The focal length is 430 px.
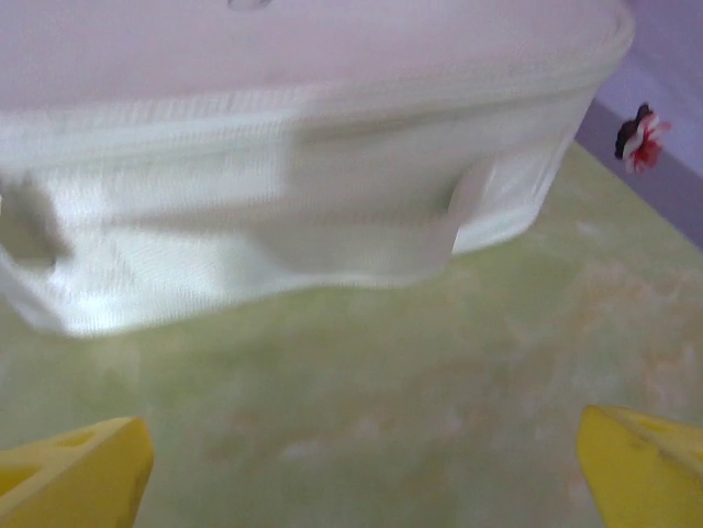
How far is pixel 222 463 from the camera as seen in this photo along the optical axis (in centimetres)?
14.0

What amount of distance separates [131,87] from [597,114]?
335 millimetres

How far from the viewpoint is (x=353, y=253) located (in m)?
0.16

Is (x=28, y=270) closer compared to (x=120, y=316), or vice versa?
(x=28, y=270)

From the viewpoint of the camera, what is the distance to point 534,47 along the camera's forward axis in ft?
0.44

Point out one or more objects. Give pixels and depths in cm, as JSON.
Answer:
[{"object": "white case", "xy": [287, 198], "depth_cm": 13.7}]

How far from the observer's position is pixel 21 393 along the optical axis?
153 millimetres

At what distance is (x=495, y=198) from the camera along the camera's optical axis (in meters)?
0.17

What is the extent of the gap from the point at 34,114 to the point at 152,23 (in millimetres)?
65

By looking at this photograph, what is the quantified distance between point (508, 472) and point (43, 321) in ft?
0.58

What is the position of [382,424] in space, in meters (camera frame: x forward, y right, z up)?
(0.151, 0.010, -0.056)

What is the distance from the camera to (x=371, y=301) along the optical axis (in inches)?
7.26

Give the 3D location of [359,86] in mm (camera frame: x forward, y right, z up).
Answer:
(119, 1, 50)

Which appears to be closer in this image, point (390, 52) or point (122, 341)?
point (390, 52)

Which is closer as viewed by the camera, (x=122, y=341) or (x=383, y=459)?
(x=383, y=459)

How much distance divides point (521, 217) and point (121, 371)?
0.18 m

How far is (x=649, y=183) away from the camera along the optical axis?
11.81 inches

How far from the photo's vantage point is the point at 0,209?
0.377ft
